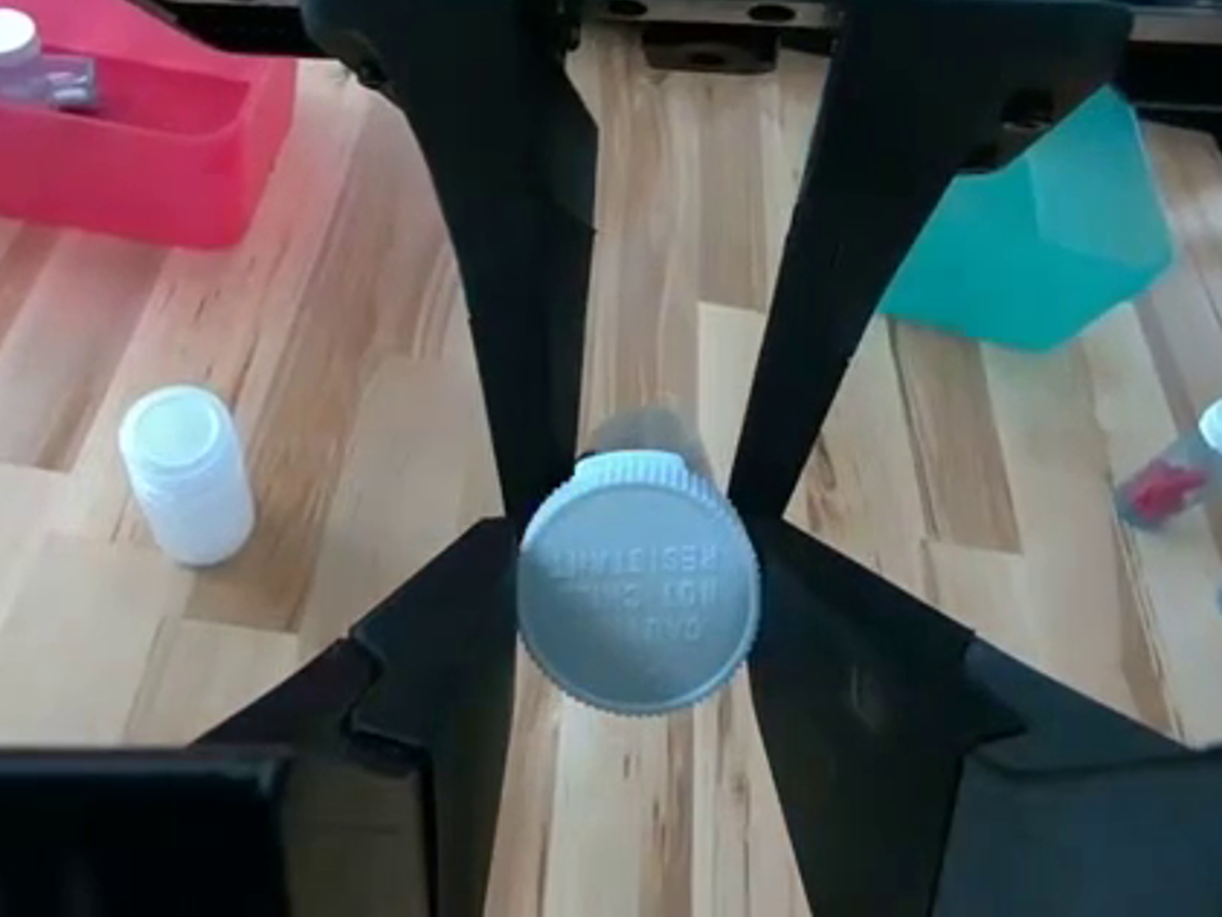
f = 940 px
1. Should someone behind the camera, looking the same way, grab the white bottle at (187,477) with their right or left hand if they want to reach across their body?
Right
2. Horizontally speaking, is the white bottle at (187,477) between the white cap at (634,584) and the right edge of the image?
No
